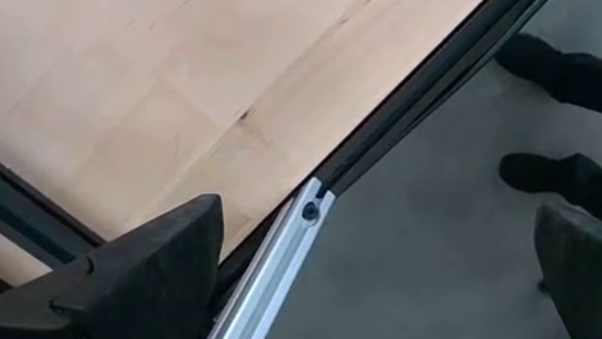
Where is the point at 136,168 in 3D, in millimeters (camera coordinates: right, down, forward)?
(-91, -1, 283)

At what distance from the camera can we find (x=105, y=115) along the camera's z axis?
27.2cm

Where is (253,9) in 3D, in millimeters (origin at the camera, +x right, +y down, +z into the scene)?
(-25, -86, 262)

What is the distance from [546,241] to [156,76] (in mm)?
221

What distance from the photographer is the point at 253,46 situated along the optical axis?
26.8 cm

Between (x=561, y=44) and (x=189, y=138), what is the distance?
3.789 ft

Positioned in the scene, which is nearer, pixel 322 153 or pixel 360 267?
pixel 322 153

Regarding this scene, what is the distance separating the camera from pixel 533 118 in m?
1.197

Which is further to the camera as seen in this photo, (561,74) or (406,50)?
(561,74)

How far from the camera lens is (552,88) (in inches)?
42.09

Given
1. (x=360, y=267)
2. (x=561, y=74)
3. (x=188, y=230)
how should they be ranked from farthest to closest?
(x=360, y=267), (x=561, y=74), (x=188, y=230)

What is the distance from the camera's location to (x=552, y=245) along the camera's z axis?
0.322 ft

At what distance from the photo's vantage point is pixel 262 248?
277mm

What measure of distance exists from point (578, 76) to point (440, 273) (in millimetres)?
618

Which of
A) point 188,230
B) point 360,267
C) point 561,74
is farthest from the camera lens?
point 360,267

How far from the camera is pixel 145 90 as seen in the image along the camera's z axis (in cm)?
27.0

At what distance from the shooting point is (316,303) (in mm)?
1294

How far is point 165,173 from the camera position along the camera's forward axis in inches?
11.22

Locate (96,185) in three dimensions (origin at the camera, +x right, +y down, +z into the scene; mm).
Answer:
(-113, 8, 283)

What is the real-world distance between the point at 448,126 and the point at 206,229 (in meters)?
1.155

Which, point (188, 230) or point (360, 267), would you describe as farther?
point (360, 267)

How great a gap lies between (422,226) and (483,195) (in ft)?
0.585

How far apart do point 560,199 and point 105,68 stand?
1291 mm
